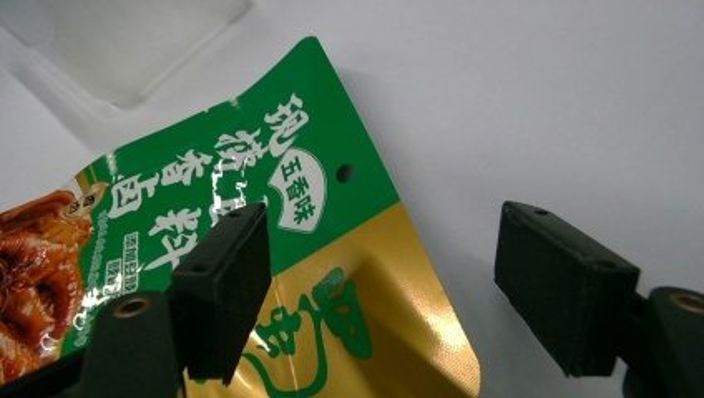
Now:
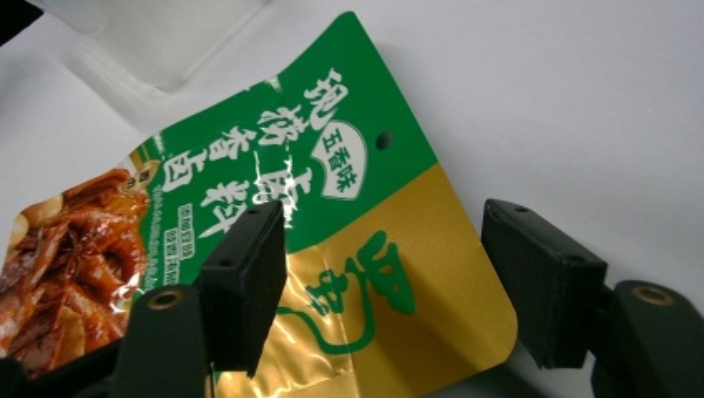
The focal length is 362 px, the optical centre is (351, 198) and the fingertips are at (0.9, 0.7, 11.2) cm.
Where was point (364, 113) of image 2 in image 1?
[325, 142]
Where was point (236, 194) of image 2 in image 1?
[187, 223]
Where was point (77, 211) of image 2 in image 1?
[10, 237]
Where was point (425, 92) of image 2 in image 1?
[389, 121]
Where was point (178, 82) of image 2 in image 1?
[135, 98]
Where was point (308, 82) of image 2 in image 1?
[268, 106]
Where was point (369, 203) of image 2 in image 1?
[327, 237]
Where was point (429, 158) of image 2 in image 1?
[390, 195]
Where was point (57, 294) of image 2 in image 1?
out of view
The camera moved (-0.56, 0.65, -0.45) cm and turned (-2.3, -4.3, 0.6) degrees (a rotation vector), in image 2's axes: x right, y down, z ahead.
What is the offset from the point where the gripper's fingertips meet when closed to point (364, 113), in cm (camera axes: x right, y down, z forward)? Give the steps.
Match in image 1: (325, 142)
Lens distortion: small
Without the rotation = (325, 142) rotated by (2.3, 4.3, -0.6) degrees = (351, 127)
Shift in y = 127 - 113 = 14 px
Pixels from centre = 127 - 198 = -71 px
Depth = (focal length · move down - pixels from centre · move ahead) / shift = (362 · 0.65 - (-71) · (-0.45)) / 14 = (235.3 - 31.95) / 14 = 203.35 / 14 = 14.5 cm
Right of the camera = (x - centre x) · depth / focal length = (364 - 351) · 14.5 / 362 = 0.5 cm
Down from the camera = (y - centre y) · depth / focal length = (113 - 198) · 14.5 / 362 = -3.4 cm
From the fingertips = (right, down, depth) - fingertips = (0.5, -3.4, 14.5) - (0.9, 0.7, 11.2) = (-0.4, -4.1, 3.3) cm
Would closing now pinch that exact spot? no
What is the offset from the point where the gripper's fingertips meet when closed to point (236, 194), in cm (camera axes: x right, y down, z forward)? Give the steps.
Match in image 1: (187, 223)
Lens distortion: small
Without the rotation = (187, 223) rotated by (2.3, 4.3, -0.6) degrees = (219, 209)
Shift in x = 219 - 236 = -17 px
Pixels from centre = 219 - 351 = -132 px
Depth = (focal length · move right - pixels from centre · move ahead) / shift = (362 · (-0.56) - (-132) · (-0.45)) / (-17) = (-202.72 - 59.4) / (-17) = -262.12 / (-17) = 15.4 cm
Right of the camera = (x - centre x) · depth / focal length = (236 - 351) · 15.4 / 362 = -4.9 cm
Down from the camera = (y - centre y) · depth / focal length = (194 - 198) · 15.4 / 362 = -0.2 cm
From the fingertips = (right, down, depth) - fingertips = (-4.9, -0.2, 15.4) - (0.9, 0.7, 11.2) = (-5.8, -0.9, 4.2) cm
Would closing now pinch that exact spot? no
